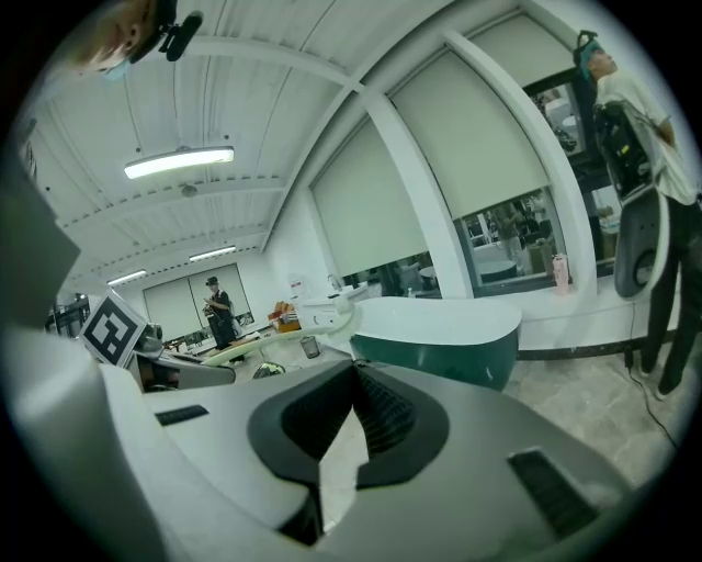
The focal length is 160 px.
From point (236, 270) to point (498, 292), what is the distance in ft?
20.695

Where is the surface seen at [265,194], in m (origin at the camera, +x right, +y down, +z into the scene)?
(-1.613, -1.591, 2.792)

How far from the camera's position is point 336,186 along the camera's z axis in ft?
6.719

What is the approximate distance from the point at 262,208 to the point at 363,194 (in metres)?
2.578

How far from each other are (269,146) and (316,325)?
8.071 ft

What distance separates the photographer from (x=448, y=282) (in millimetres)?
1167

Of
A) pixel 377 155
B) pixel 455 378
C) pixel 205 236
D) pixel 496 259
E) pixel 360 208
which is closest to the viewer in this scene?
pixel 455 378

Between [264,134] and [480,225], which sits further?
[264,134]

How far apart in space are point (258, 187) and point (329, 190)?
3.864 feet

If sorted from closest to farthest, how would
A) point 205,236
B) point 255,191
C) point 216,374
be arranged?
point 216,374, point 255,191, point 205,236

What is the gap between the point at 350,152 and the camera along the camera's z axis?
1694 millimetres

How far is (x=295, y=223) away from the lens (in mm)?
2903

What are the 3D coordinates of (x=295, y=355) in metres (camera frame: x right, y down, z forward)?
(-0.864, 1.224, 2.420)

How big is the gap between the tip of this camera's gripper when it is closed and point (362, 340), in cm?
96.6

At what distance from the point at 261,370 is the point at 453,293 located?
200.8 centimetres

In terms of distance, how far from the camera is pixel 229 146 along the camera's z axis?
1.190 metres

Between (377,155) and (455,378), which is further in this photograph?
(377,155)

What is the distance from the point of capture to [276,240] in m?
4.082

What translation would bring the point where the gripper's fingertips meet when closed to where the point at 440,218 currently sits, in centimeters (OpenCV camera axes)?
(66.6, -48.3, 98.3)

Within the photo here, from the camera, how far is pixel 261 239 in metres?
4.749

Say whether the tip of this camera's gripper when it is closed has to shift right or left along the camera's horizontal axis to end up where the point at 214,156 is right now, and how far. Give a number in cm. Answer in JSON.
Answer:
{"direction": "left", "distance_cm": 135.9}

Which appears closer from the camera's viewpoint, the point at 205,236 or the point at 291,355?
the point at 291,355

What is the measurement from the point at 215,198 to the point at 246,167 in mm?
882

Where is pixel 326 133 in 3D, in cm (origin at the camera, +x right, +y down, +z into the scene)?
(-29.3, -177.4, 164.9)

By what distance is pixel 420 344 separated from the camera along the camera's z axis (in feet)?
2.459

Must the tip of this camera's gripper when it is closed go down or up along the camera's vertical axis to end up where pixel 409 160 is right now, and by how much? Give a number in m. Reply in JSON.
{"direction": "up", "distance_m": 0.981}

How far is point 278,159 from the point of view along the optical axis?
202.0 centimetres
